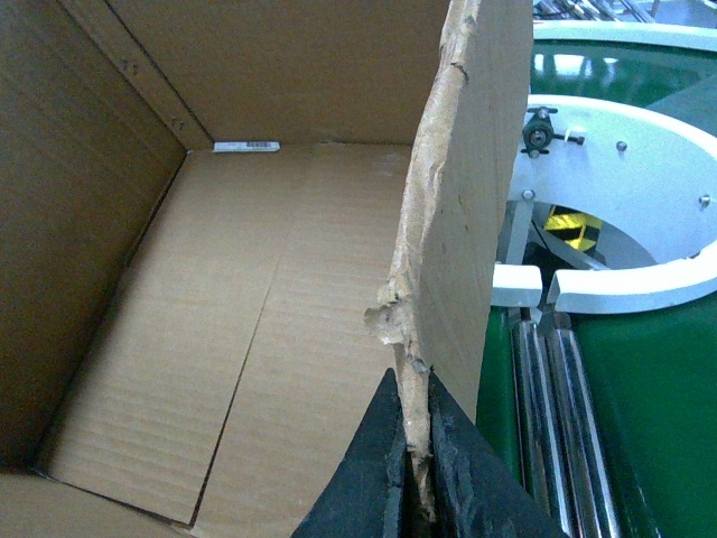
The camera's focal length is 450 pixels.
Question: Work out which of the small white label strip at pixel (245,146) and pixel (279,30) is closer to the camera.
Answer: pixel (279,30)

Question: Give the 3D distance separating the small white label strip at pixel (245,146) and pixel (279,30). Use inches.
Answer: about 5.2 in

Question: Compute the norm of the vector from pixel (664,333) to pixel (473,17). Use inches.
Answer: about 18.9 in

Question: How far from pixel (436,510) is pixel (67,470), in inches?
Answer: about 12.4 in

